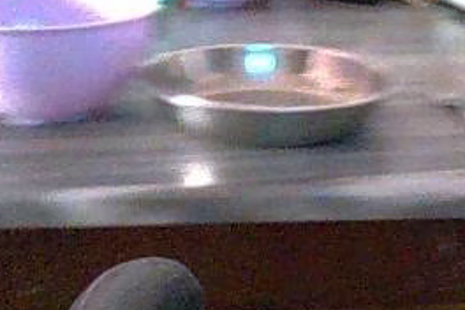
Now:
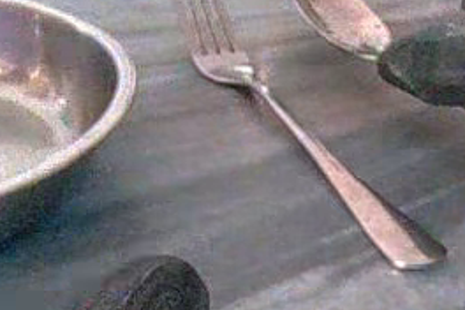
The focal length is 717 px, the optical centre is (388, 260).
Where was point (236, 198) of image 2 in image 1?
[434, 144]
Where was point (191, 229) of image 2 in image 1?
[409, 151]
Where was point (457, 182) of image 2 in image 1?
out of view
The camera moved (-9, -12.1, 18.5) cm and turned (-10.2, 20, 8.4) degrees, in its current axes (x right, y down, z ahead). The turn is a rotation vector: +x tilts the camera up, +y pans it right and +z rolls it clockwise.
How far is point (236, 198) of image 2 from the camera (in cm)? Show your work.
In image 1: (434, 144)
Lens distortion: small
Without the rotation = (434, 144) rotated by (10.2, -20, -8.4) degrees = (144, 12)
Disparity in y = 12 − 198 = -186 px
Pixels from centre = 12 − 260 = -248 px
Depth = (focal length × move down − pixels from centre × move ahead) / disparity = (717 × (-12.1) − (-248) × 18.5) / (-186) = (-8675.7 − (-4588)) / (-186) = -4087.7 / (-186) = 22.0 cm
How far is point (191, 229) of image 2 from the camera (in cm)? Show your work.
In image 1: (409, 151)
Lens distortion: small
Without the rotation = (409, 151) rotated by (10.2, -20, -8.4) degrees = (117, 21)
Disparity in y = 21 − 229 = -208 px
Pixels from centre = 21 − 260 = -239 px
Depth = (focal length × move down − pixels from centre × move ahead) / disparity = (717 × (-12.1) − (-239) × 18.5) / (-208) = (-8675.7 − (-4421.5)) / (-208) = -4254.2 / (-208) = 20.5 cm
